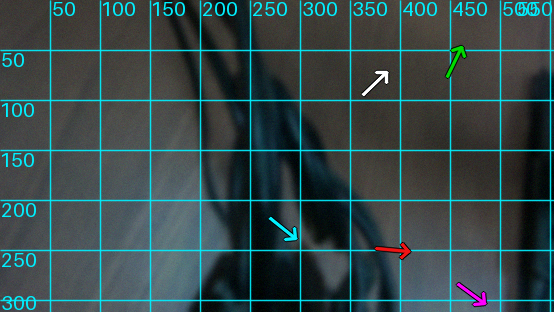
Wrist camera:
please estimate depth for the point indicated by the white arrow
Depth: 0.445 m.
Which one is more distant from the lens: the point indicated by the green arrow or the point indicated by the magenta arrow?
the point indicated by the green arrow
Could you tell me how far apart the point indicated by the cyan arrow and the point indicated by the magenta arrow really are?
They're about 0.187 m apart.
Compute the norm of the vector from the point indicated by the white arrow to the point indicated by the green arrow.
Estimated: 0.111 m.
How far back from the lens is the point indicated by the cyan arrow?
The depth is 0.364 m.
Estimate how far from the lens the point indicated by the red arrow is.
That's 0.371 m.
